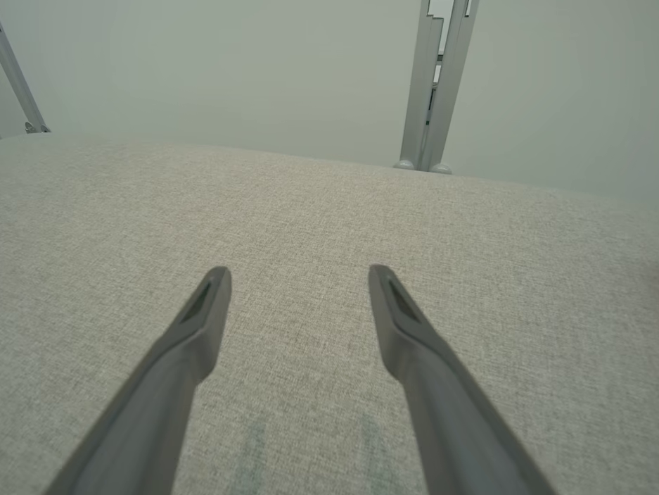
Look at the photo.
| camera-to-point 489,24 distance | 497 mm. |
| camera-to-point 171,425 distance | 61 mm. |
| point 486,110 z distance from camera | 564 mm. |
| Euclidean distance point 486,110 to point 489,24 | 118 mm. |
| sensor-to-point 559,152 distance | 569 mm. |
